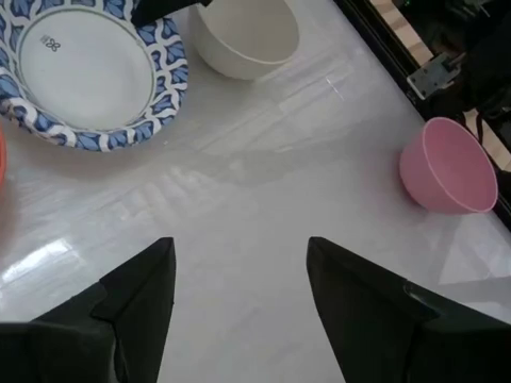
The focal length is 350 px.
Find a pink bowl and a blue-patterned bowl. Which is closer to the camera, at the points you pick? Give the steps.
Pink bowl: at (446, 168), depth ≈ 55.7 cm
Blue-patterned bowl: at (9, 17), depth ≈ 30.6 cm
Comparison: 30.6 < 55.7
Closer: blue-patterned bowl
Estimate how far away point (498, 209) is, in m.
0.590
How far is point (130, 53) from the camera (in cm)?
36.5
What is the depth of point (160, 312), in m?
0.085
